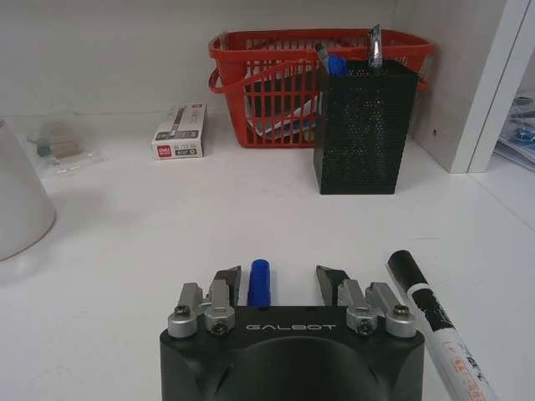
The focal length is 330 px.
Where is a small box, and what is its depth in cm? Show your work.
Position in the image: (180, 131)
Endpoints: (155, 131), (204, 131)
Size in the image = 204 - 155 = 49 px
Physical size ≈ 6.0 cm
Depth = focal length × physical size / size in the image = 330 × 6.0 / 49 = 40.4 cm
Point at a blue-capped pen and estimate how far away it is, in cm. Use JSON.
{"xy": [260, 283], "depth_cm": 20.4}
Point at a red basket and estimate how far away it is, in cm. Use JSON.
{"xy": [276, 80], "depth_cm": 34.8}
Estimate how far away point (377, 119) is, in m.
0.271
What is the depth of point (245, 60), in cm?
33.0
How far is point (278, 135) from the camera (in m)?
0.395
